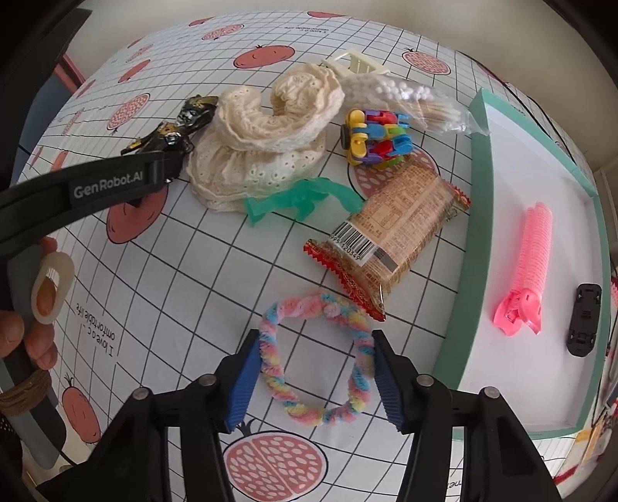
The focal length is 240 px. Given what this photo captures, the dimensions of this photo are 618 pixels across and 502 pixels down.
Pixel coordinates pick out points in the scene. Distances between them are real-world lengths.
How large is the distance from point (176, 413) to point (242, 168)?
0.117 m

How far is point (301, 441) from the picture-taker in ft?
0.372

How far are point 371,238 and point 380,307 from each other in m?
0.034

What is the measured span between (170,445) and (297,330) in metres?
0.128

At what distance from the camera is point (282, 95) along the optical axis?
10.7 cm

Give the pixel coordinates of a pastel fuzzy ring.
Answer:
(321, 359)

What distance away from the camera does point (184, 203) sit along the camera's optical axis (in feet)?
0.468

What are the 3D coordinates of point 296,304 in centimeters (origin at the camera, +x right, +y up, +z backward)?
(-0.9, -1.6, -11.9)

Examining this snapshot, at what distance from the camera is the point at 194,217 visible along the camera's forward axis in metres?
0.140

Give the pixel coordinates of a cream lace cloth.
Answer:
(267, 135)

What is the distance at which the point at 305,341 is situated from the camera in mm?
125

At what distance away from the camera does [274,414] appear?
11.7cm

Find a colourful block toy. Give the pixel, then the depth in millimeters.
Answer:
(375, 135), 113 millimeters

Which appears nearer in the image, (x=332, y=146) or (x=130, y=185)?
(x=130, y=185)

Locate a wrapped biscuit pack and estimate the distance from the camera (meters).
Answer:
(390, 239), 0.109 meters

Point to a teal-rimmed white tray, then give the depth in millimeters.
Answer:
(475, 193), 133 millimeters

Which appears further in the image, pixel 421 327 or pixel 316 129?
pixel 421 327

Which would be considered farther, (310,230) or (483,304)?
(310,230)

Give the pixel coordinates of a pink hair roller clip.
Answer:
[529,267]

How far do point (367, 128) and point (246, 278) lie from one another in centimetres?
11.0

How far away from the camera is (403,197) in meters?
0.115

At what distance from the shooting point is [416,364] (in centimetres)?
12.1

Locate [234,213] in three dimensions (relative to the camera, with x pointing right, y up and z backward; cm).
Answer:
(-4.9, 3.7, -14.0)
